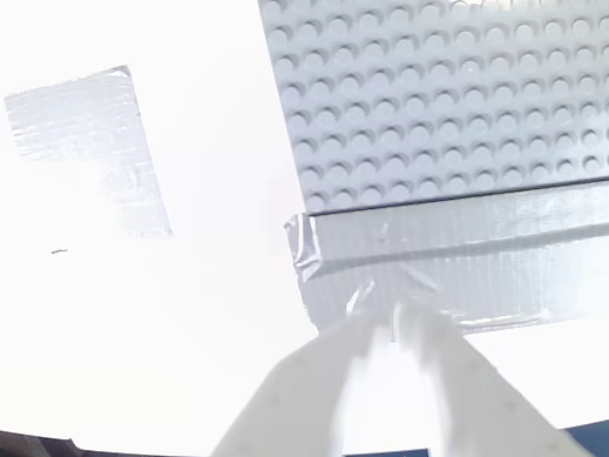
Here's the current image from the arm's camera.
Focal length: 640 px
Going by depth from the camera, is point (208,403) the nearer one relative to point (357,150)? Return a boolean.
False
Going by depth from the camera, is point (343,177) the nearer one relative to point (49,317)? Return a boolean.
True
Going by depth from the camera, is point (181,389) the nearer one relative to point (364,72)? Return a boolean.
False
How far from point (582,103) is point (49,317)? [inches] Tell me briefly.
~7.9 inches
